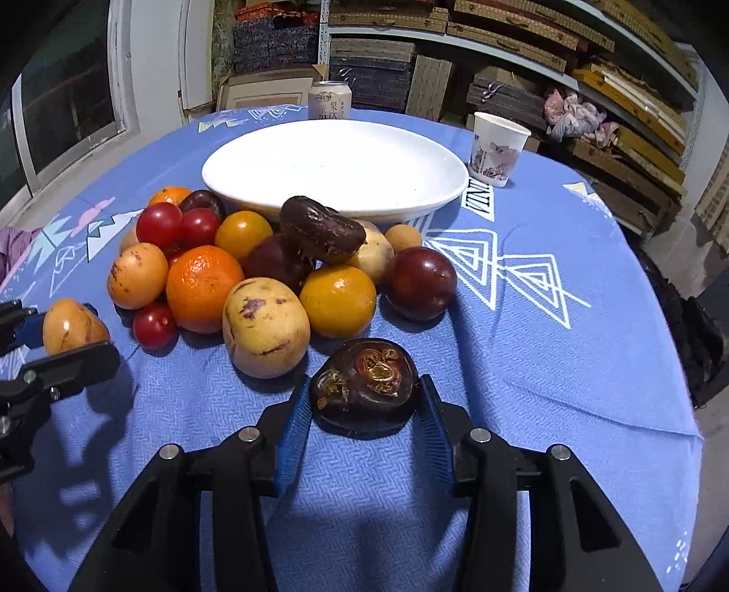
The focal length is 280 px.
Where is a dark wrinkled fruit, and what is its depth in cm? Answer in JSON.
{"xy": [363, 393], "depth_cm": 10.4}
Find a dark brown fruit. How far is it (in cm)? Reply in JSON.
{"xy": [421, 280], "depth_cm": 13.8}
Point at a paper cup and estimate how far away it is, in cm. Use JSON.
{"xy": [500, 140], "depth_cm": 25.0}
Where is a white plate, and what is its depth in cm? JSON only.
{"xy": [381, 173], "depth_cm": 26.6}
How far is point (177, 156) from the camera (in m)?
0.325
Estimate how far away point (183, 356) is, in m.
0.129
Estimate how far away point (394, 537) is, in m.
0.086
